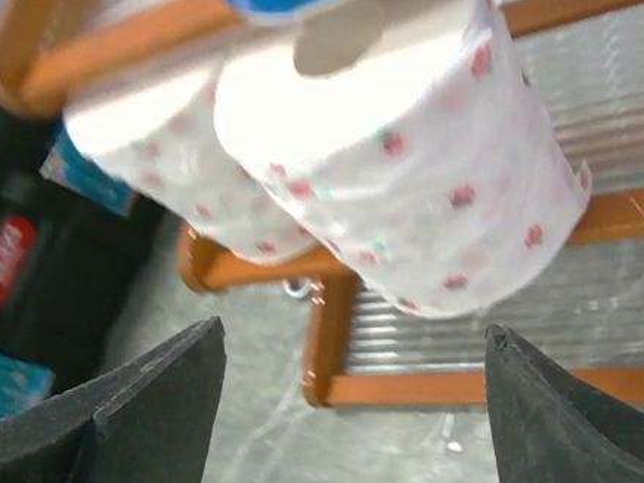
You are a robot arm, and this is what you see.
- Report the point-to-point distance between pixel (x=344, y=446) and pixel (x=80, y=210). Answer in millimetres.
= 326
- Depth to pixel (x=79, y=372), please. Answer in millimetres.
= 641
- How far away from the viewer does pixel (x=641, y=427) sit (millimetres)?
= 81
- how far between pixel (x=641, y=427) and pixel (x=213, y=149)
Answer in millimetres.
= 231
- please estimate depth for pixel (x=108, y=188)
Answer in millimetres.
= 616
- please estimate depth for pixel (x=213, y=149)
Answer in millimetres.
= 284
- How much distance separates the camera from pixel (x=412, y=43) (millimetres)?
= 200
